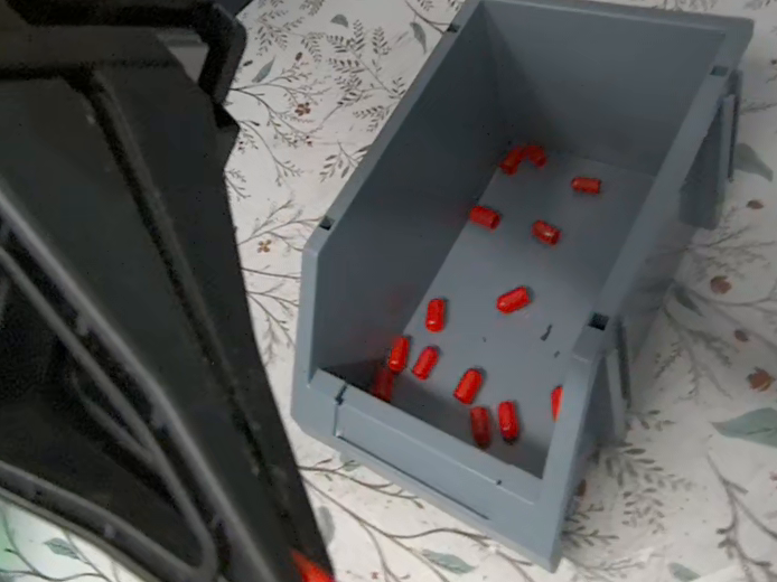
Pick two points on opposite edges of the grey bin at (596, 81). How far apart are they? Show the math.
Physical size ≈ 25.9 cm
Edges: (393, 478), (626, 7)
Size in pixels = √((626 - 393)² + (478 - 7)²) = 525 px
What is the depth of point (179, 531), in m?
0.102
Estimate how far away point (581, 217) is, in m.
0.470
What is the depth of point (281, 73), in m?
0.650
